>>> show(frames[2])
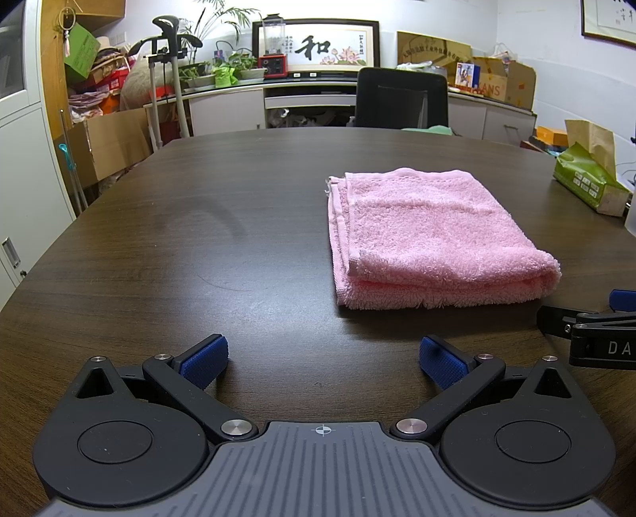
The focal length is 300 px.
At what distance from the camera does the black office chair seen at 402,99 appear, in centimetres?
117.4 cm
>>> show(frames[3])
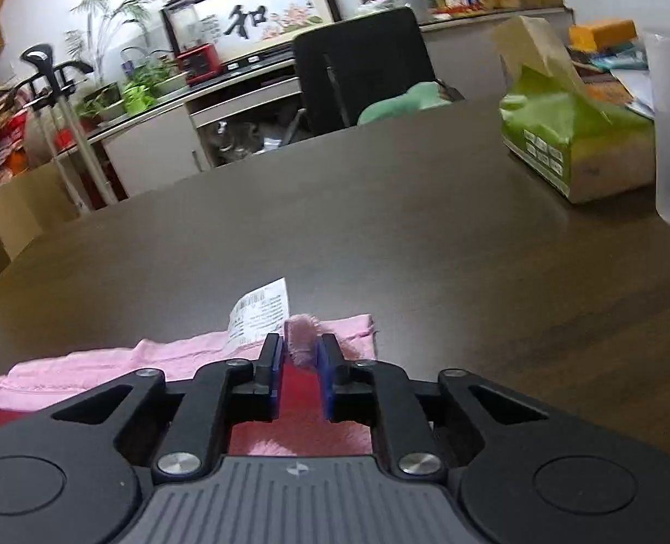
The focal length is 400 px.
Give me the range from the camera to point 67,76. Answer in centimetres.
118.4 cm
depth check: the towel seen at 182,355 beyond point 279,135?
no
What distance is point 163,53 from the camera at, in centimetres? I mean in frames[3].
169.2 cm
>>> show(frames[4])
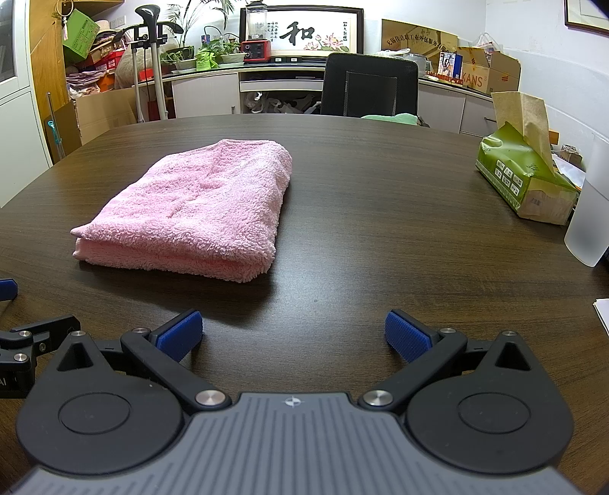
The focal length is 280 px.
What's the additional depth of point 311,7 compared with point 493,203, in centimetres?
113.2 cm
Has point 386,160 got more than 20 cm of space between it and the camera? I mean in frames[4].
yes
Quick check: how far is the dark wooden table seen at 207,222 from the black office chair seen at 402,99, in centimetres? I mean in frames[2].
126.3 cm
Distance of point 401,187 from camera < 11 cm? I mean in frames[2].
no
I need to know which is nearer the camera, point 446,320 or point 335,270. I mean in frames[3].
point 446,320
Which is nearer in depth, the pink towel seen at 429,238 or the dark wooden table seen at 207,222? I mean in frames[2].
the pink towel
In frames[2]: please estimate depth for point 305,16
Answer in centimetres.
143.1 cm
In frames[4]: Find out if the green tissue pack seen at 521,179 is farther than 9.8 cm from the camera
yes
